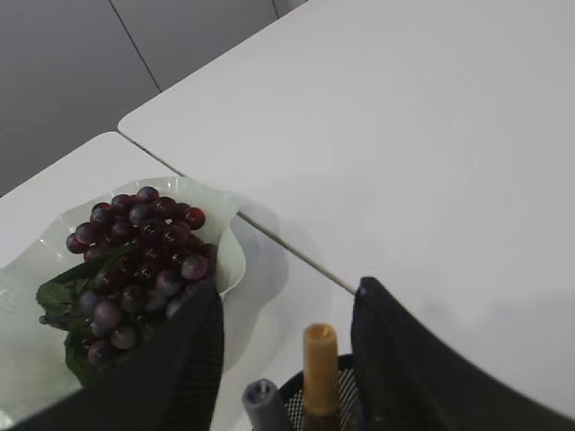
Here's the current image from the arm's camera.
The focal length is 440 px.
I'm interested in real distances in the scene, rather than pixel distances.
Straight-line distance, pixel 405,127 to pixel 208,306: 38 centimeters.
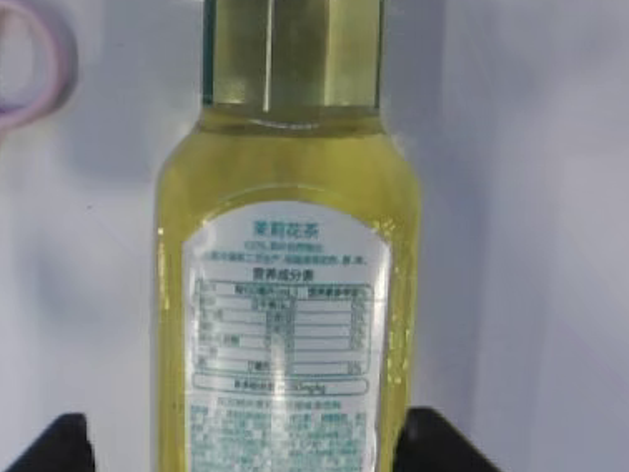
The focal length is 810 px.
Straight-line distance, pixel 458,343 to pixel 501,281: 2 centimeters.
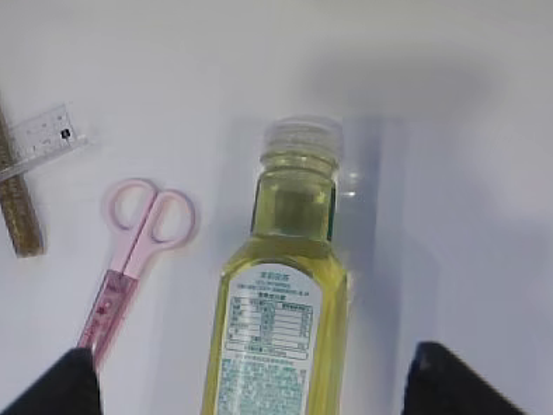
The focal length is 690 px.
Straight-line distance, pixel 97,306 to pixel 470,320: 20 centimeters.
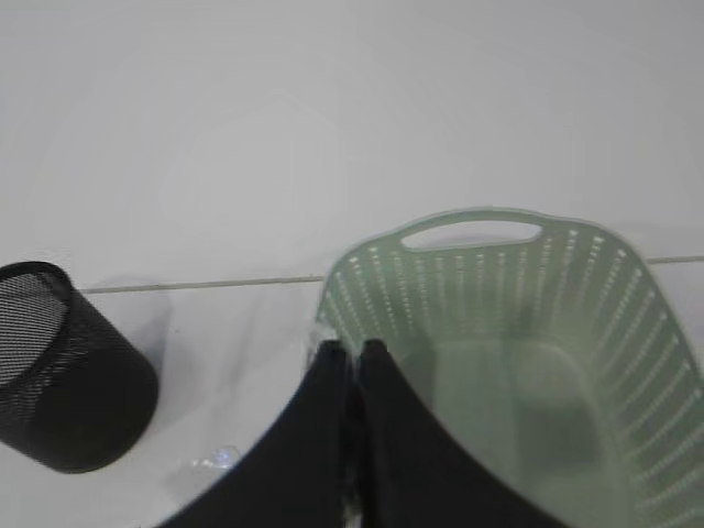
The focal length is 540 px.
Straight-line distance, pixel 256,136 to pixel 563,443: 35 centimeters.
